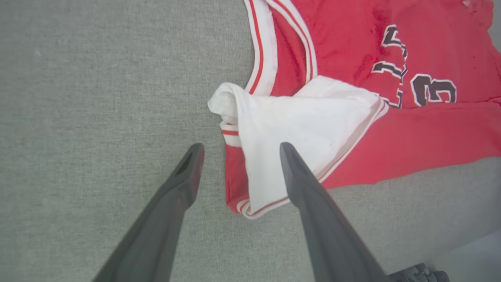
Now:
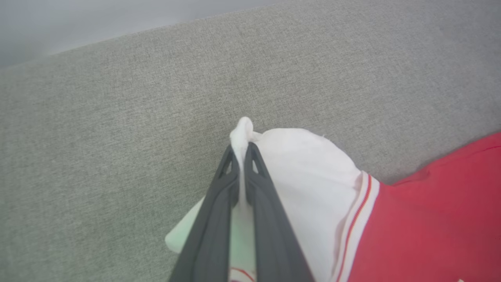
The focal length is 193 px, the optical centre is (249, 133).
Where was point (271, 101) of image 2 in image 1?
out of view
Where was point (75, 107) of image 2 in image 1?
out of view
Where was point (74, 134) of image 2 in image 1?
out of view
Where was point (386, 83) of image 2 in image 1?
out of view
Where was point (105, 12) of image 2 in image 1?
out of view
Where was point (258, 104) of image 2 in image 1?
out of view
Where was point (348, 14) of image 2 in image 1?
out of view
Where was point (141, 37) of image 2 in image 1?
out of view
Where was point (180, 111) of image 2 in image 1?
out of view
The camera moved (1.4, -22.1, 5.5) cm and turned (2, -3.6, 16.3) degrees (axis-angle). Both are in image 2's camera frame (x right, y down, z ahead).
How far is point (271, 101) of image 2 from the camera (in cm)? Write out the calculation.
Same point in image 1: out of view, so can't triangulate
Estimated depth ≈ 17.7 cm
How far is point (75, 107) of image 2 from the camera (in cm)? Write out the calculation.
Same point in image 1: out of view, so can't triangulate
Estimated depth ≈ 16.1 cm
